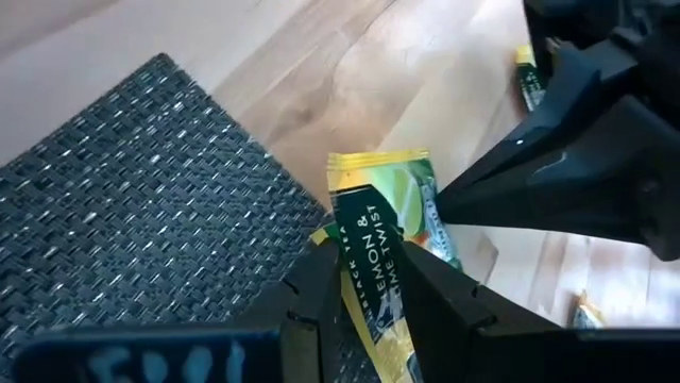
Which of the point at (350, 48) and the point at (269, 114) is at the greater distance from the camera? the point at (350, 48)
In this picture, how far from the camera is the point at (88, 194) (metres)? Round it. 0.08 m
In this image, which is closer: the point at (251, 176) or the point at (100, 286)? the point at (100, 286)
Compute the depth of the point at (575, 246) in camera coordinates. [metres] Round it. 0.22 m
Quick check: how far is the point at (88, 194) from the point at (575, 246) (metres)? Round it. 0.26 m
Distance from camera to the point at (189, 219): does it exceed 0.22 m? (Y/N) N
